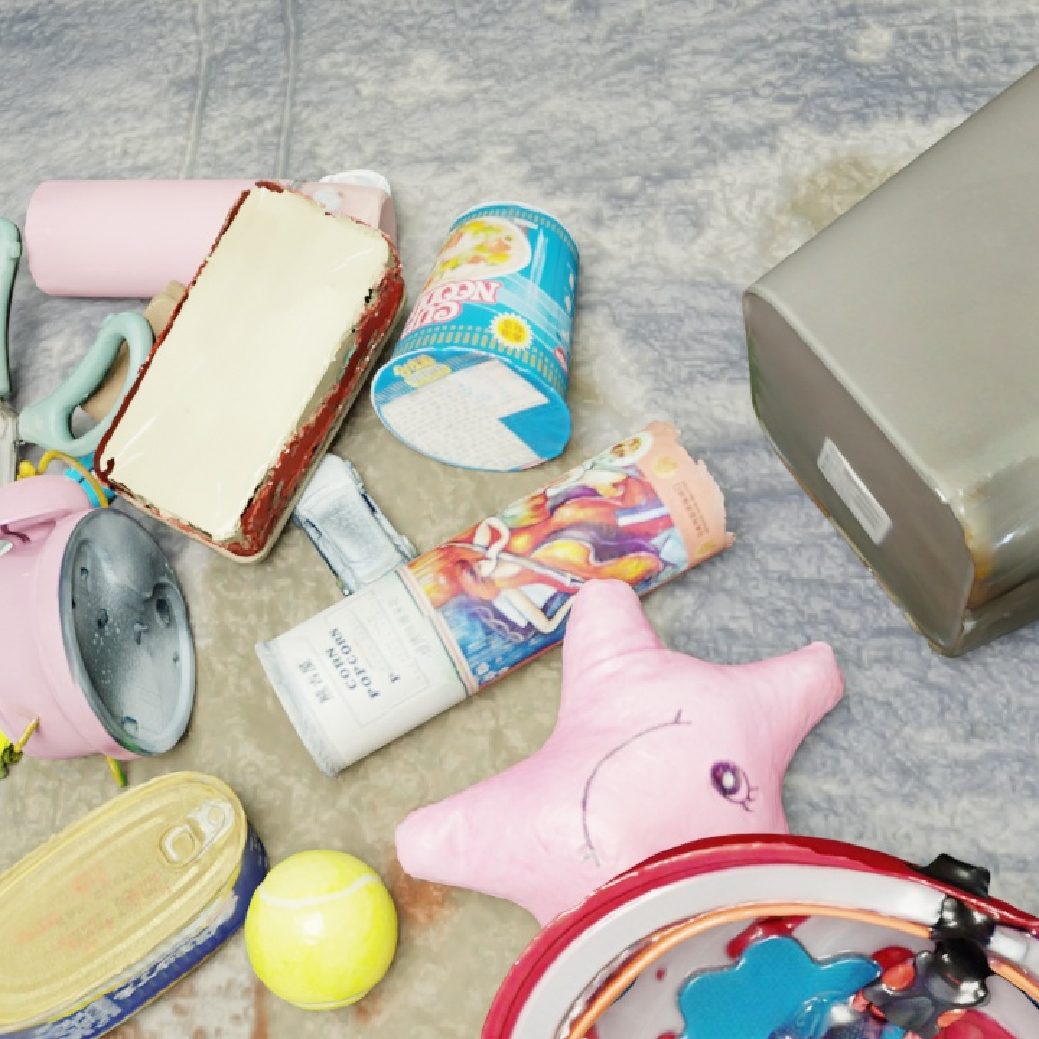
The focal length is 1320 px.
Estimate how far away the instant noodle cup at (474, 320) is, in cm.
66.1
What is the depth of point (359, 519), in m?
0.64
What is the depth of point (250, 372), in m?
0.60
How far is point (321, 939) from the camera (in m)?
0.53
